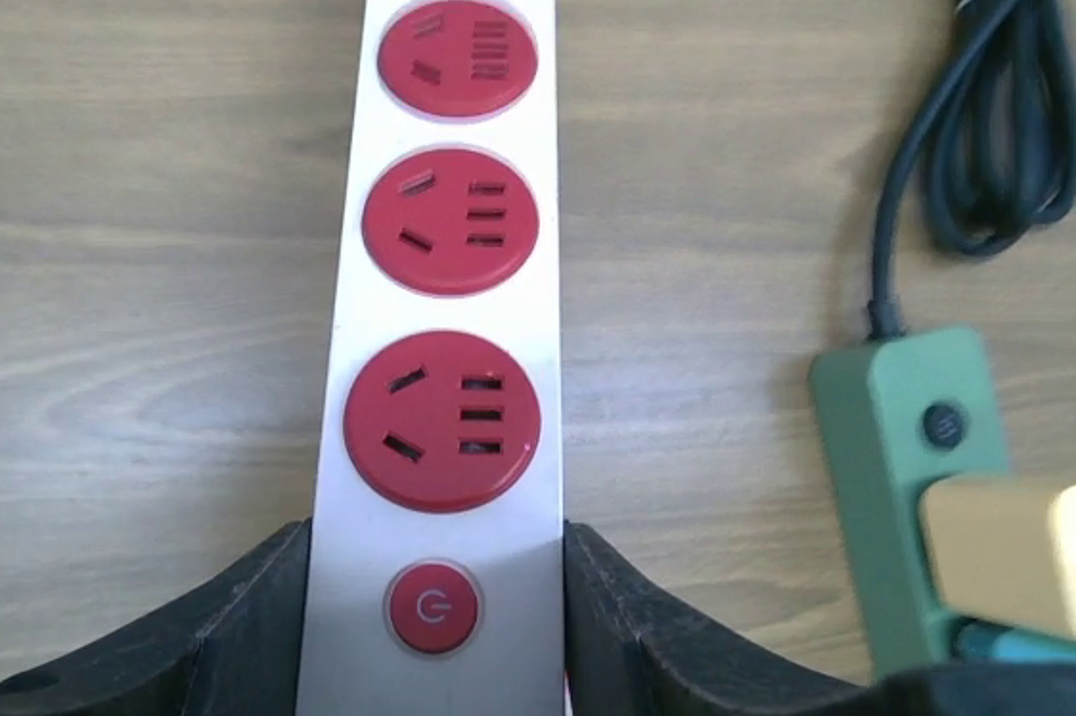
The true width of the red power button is 1.5 centimetres.
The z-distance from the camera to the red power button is 12.6 centimetres.
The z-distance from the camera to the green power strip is 23.2 centimetres.
